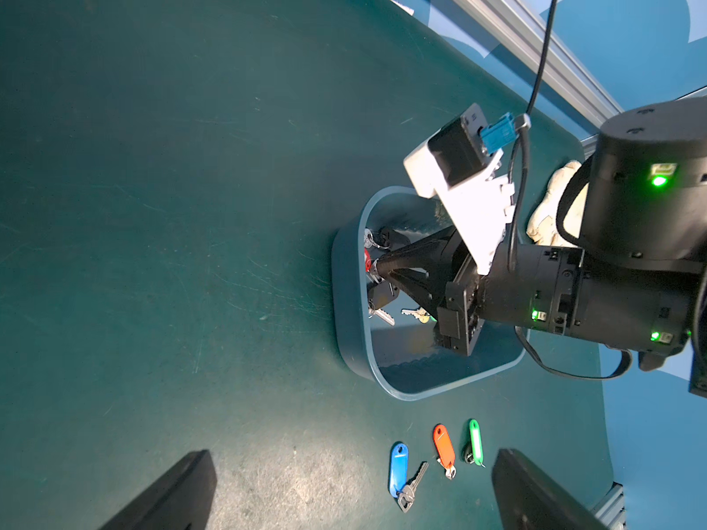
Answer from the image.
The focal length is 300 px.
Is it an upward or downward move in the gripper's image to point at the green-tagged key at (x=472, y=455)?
As shown by the wrist cam, the gripper reaches the green-tagged key at (x=472, y=455) in aim by moving down.
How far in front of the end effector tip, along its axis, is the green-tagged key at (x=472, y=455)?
Depth-wise, along the approach, the green-tagged key at (x=472, y=455) lies in front of the fingers by 170 mm.
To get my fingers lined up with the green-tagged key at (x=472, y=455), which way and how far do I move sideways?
The arm's lateral step to align the jaws with the green-tagged key at (x=472, y=455) is 144 mm right.
